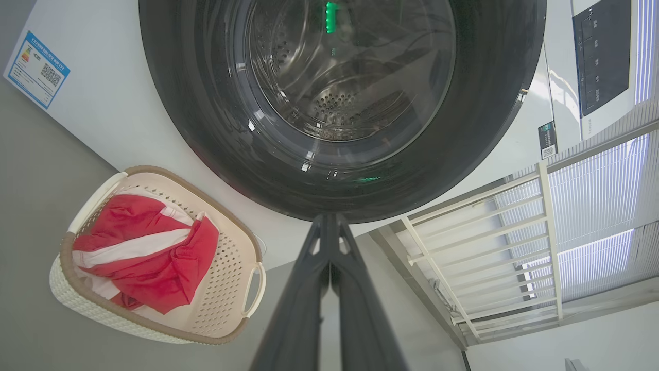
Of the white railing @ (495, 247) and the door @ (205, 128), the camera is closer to the door.
